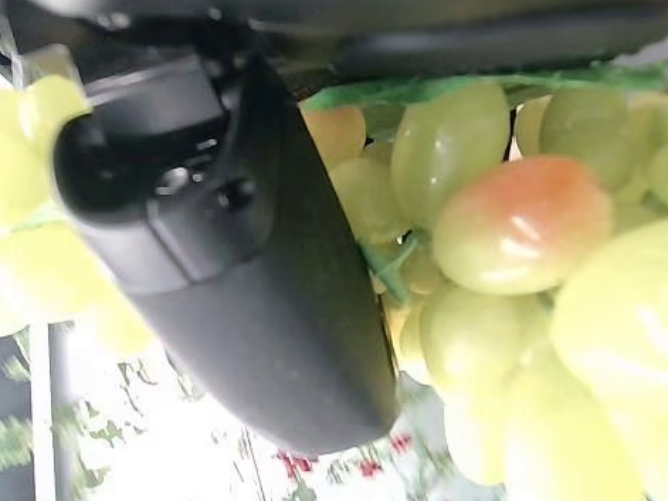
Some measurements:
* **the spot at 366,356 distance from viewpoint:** 9 cm.
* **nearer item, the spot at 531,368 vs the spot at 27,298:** The spot at 531,368.
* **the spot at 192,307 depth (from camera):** 6 cm.
